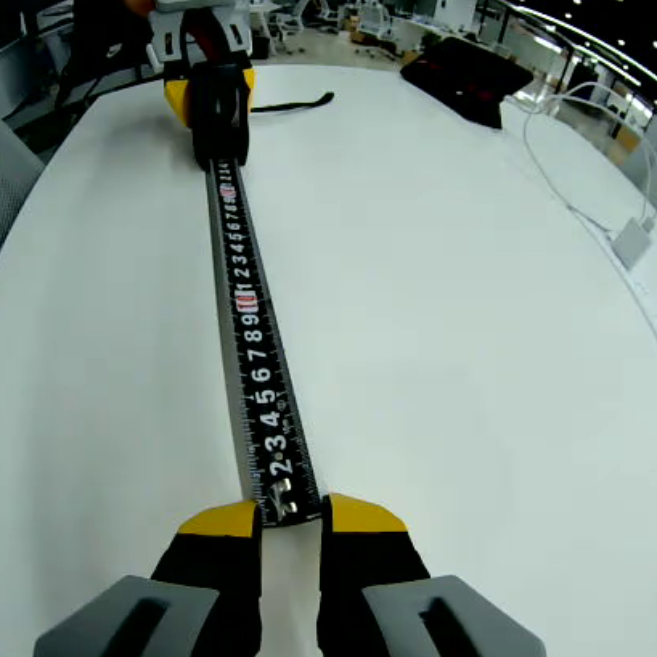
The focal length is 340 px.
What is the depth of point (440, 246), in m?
0.215
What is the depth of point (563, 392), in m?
0.160
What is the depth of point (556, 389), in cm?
16.1
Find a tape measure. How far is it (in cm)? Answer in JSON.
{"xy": [262, 402], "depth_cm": 14.0}
